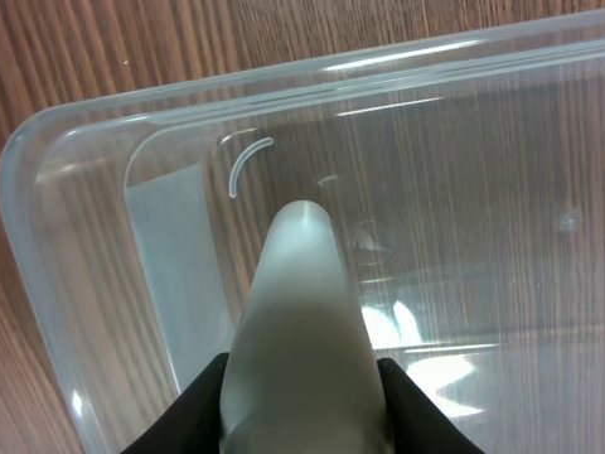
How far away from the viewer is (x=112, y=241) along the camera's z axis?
19.2 cm

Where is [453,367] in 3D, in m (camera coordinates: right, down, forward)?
(0.074, 0.069, 0.197)

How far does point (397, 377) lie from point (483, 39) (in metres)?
0.138

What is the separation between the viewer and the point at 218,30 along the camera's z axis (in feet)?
0.538

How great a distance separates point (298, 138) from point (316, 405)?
124 mm

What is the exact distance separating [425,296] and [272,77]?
0.387ft

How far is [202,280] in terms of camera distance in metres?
0.193

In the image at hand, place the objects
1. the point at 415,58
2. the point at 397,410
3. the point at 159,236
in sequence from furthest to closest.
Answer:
the point at 159,236, the point at 415,58, the point at 397,410

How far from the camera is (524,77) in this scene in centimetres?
15.8

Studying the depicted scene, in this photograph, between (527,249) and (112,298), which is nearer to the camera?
(527,249)

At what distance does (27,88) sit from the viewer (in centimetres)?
17.8

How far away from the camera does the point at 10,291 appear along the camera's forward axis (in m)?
0.209

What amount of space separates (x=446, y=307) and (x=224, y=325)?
0.105m

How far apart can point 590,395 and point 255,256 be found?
6.94 inches

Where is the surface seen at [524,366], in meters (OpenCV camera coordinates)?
(0.107, 0.067, 0.193)

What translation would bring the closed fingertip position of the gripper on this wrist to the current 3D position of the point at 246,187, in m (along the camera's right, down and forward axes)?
(-0.027, -0.052, 0.086)

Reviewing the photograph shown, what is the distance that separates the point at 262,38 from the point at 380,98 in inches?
2.08

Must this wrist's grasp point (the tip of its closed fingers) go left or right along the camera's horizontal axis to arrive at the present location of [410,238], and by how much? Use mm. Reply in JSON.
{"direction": "right", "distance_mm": 45}

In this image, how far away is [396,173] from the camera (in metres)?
0.173

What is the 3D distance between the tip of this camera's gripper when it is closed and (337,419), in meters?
0.026

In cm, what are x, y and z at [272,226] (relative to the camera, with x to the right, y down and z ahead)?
(-1.3, 0.0, 17.9)

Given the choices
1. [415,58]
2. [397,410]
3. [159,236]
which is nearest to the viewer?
[397,410]

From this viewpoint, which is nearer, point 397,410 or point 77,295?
point 397,410

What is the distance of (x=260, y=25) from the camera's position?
0.532ft

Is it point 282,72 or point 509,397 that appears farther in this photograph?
point 509,397

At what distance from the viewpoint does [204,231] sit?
187 millimetres

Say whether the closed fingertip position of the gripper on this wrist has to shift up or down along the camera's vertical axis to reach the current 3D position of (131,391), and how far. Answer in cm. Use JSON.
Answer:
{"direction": "down", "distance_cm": 5.3}
